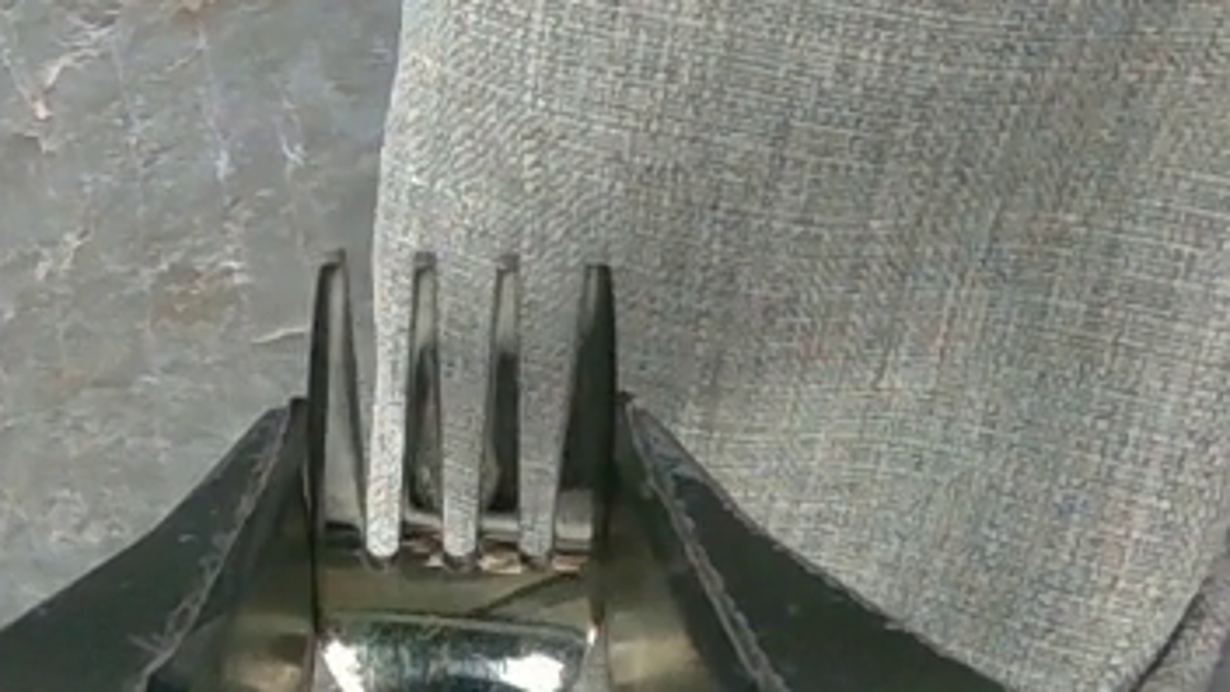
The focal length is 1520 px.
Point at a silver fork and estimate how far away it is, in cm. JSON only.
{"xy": [449, 613], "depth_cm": 15.1}
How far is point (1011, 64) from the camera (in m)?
0.144
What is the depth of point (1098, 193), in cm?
14.5
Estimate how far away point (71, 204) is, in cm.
23.1
